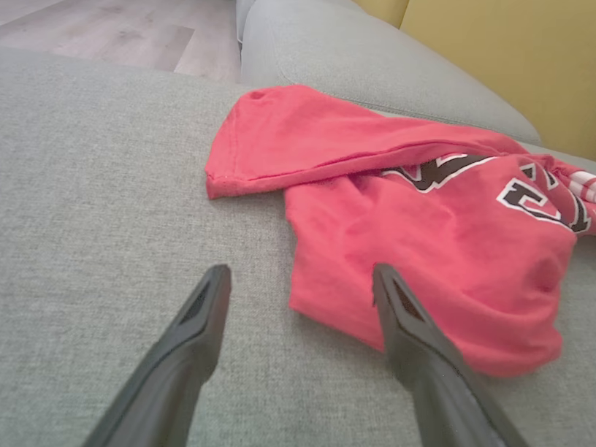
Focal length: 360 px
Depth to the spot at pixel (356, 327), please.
142 millimetres.
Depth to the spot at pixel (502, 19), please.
938 millimetres.
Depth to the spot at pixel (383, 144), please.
221 millimetres.
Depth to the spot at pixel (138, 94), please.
293 millimetres.
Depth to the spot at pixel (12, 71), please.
285 millimetres.
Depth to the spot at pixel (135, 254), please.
161 millimetres.
